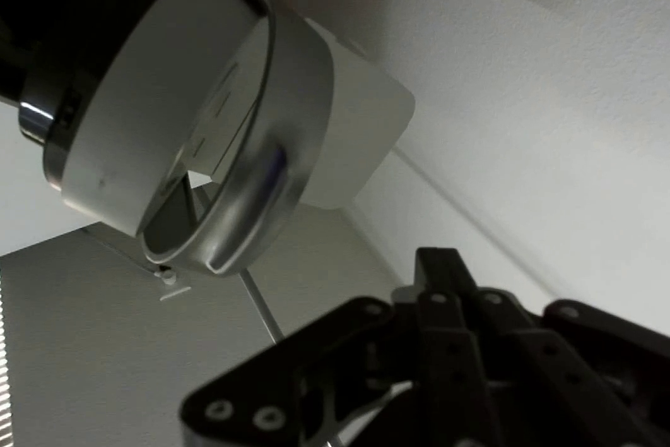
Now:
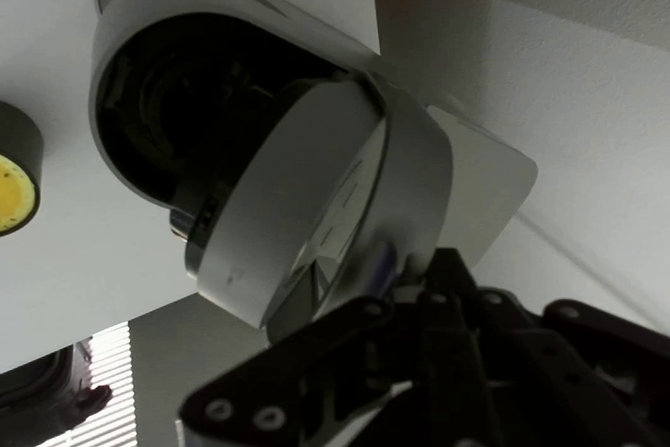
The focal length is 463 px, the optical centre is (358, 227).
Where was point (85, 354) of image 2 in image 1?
out of view
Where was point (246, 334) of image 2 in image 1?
[138, 281]
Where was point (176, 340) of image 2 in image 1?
[57, 288]
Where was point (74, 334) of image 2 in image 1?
out of view
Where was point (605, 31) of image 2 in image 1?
out of view
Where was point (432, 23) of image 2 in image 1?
out of view
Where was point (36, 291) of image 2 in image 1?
out of view
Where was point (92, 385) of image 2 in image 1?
out of view
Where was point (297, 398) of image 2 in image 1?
on the gripper
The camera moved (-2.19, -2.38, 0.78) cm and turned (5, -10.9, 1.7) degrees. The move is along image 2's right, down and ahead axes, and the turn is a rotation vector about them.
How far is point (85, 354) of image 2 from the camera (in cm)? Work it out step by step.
Same point in image 1: out of view, so can't triangulate
Depth ~ 105.8 cm
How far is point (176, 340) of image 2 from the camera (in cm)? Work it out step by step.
Same point in image 1: (57, 288)
Lens distortion: small
With the camera's turn undone = (57, 288) rotated by (-5, 10.9, -1.7) degrees = (169, 329)
Parallax in y = 329 - 340 = -11 px
Pixels from centre = 329 - 227 = 102 px
Depth = (focal length * move down - pixels from centre * move ahead) / parallax = (463 * (-2.38) - 102 * 0.78) / (-11) = (-1101.94 - 79.56) / (-11) = -1181.5 / (-11) = 107.4 cm
